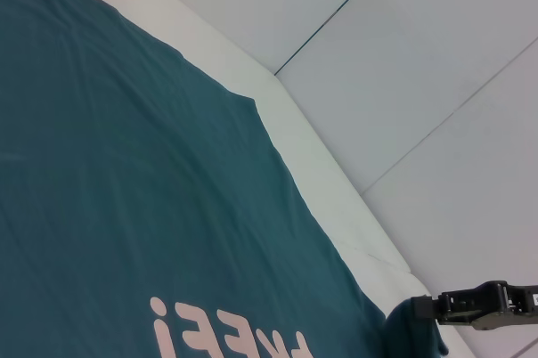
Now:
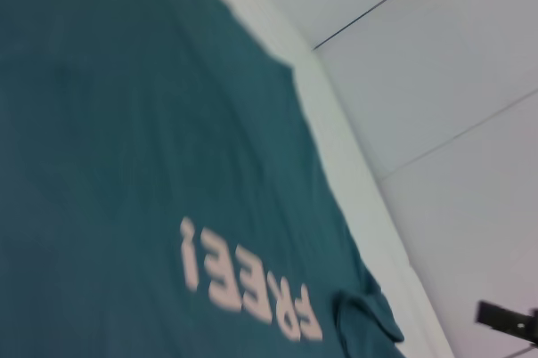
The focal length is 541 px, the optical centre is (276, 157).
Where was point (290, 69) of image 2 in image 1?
[250, 102]
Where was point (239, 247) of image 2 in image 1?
[219, 311]
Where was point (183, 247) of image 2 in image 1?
[156, 328]
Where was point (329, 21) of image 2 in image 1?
[283, 45]
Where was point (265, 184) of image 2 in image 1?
[241, 232]
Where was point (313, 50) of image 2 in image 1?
[275, 75]
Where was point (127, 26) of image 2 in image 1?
[64, 101]
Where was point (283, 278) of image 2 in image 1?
[274, 331]
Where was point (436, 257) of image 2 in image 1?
[435, 261]
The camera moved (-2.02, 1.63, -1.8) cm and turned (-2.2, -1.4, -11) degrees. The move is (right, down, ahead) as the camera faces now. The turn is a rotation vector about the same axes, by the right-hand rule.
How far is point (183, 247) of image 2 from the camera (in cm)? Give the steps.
In image 1: (156, 328)
Lens distortion: small
With the camera's turn undone = (156, 328) rotated by (2.2, 1.4, 11) degrees = (143, 280)
Shift in x = 143 - 183 = -40 px
Pixels from centre = 143 - 276 = -133 px
Depth = (focal length * move right - pixels from centre * move ahead) / shift = (541 * (-2.02) - (-133) * (-1.8)) / (-40) = (-1092.82 - 239.4) / (-40) = -1332.22 / (-40) = 33.3 cm
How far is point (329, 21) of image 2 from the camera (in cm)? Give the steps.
In image 1: (283, 45)
Lens distortion: small
With the camera's turn undone = (283, 45) rotated by (2.2, 1.4, 11) degrees = (320, 28)
Shift in x = 320 - 329 = -9 px, too small to triangulate
Estimated depth: about 118.4 cm
